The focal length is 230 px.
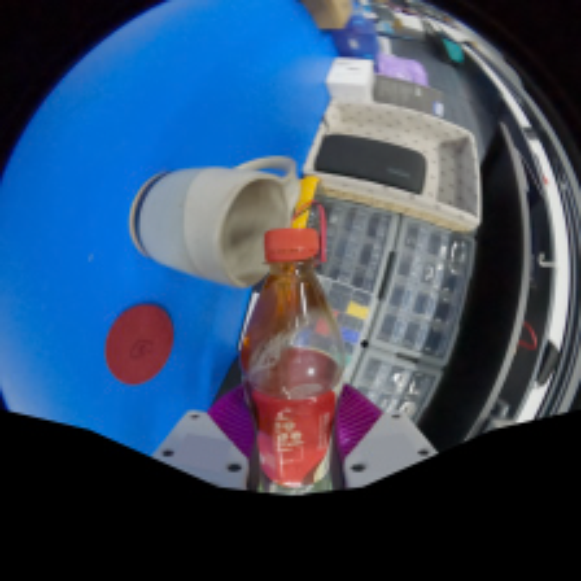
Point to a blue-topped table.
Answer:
[105, 208]

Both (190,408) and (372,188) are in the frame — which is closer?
(190,408)

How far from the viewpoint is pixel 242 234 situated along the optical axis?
16.9cm

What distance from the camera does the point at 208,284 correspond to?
0.26m

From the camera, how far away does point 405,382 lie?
0.39 metres

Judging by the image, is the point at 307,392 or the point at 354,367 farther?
the point at 354,367

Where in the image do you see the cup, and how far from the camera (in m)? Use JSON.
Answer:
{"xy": [221, 213], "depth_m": 0.105}

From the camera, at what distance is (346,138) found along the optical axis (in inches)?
14.57

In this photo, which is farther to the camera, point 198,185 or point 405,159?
point 405,159

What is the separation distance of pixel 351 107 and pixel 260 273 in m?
0.50

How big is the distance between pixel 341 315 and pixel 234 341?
0.19 m

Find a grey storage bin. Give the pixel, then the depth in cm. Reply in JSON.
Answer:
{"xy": [400, 289], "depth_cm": 40.7}

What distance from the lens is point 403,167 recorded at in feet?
1.07

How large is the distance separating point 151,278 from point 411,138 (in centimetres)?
58.0

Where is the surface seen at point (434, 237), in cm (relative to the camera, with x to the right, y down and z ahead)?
(29.2, -10.6, 38.8)

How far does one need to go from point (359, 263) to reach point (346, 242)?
0.05 meters

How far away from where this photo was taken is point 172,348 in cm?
22.5

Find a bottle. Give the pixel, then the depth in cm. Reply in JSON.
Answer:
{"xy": [294, 364], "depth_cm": 9.1}

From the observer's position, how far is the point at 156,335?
198mm

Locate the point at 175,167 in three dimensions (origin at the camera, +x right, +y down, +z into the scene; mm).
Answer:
(-104, -108, 160)

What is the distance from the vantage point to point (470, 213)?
303 millimetres
